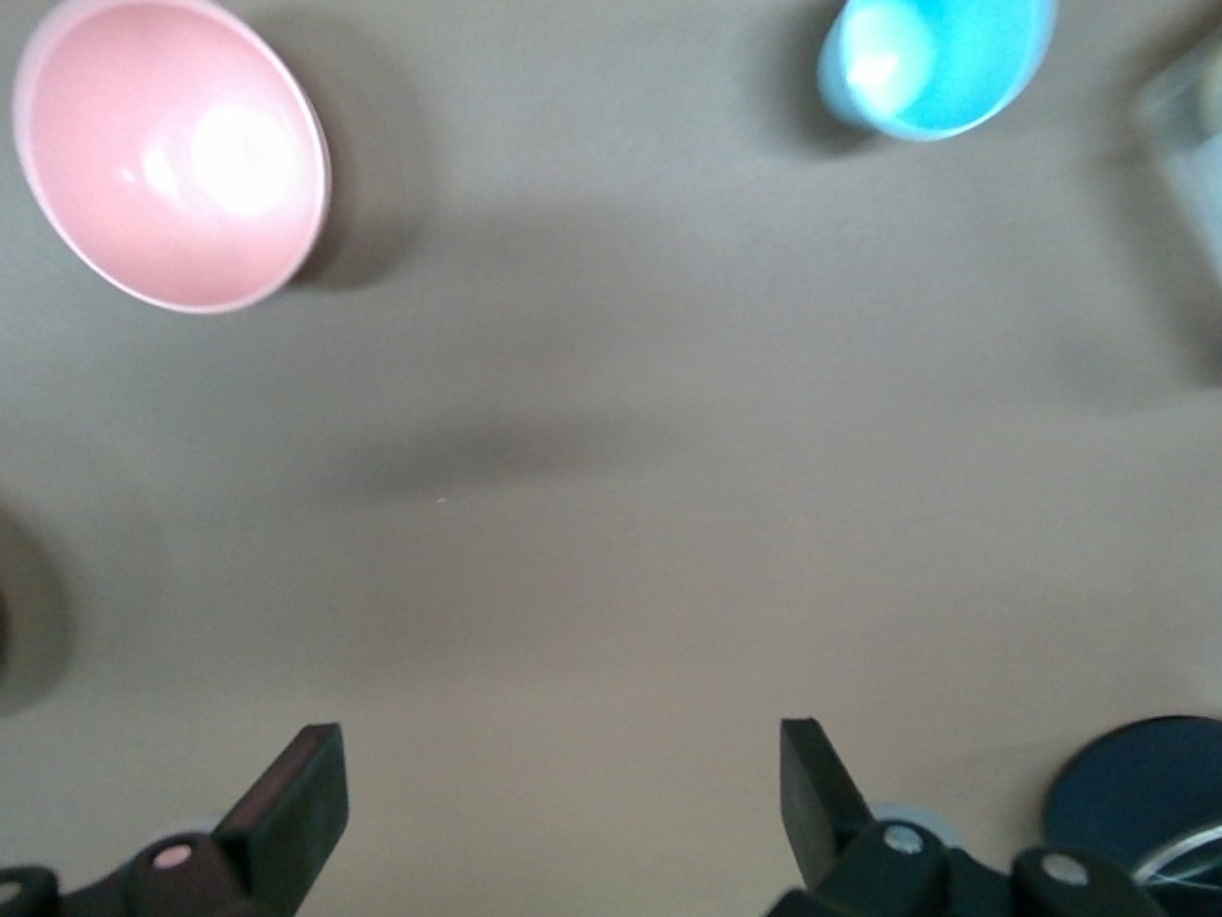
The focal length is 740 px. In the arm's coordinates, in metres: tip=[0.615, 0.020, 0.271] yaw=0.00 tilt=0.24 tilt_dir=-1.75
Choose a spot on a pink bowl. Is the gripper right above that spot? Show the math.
Pink bowl: pixel (168, 149)
Spot straight below the gripper: (612, 397)
Offset right in the picture ≈ -0.221 m
Offset up in the picture ≈ 0.135 m
Picture right, in the arm's axes = (cos(yaw), sin(yaw)) = (cos(0.00), sin(0.00)) = (1.000, 0.000)
Picture up, in the arm's axes = (-sin(yaw), cos(yaw)) = (0.000, 1.000)
Move = offset right × picture right + offset up × picture up = -0.221 × (1.000, 0.000) + 0.135 × (0.000, 1.000) = (-0.221, 0.135) m
Target = tip + move = (0.615, 0.020) + (-0.221, 0.135) = (0.394, 0.155) m
Distance to move = √((-0.221)² + 0.135²) = 0.259 m
Lined up (within 0.02 m)? 0.259 ≥ 0.02, so no
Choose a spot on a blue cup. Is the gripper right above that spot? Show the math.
Blue cup: pixel (936, 58)
Spot straight below the gripper: (612, 397)
Offset right in the picture ≈ 0.157 m
Offset up in the picture ≈ 0.170 m
Picture right, in the arm's axes = (cos(yaw), sin(yaw)) = (cos(0.00), sin(0.00)) = (1.000, 0.000)
Picture up, in the arm's axes = (-sin(yaw), cos(yaw)) = (0.000, 1.000)
Move = offset right × picture right + offset up × picture up = 0.157 × (1.000, 0.000) + 0.170 × (0.000, 1.000) = (0.157, 0.170) m
Target = tip + move = (0.615, 0.020) + (0.157, 0.170) = (0.772, 0.190) m
Distance to move = √(0.157² + 0.170²) = 0.231 m
Lined up (within 0.02 m)? 0.231 ≥ 0.02, so no
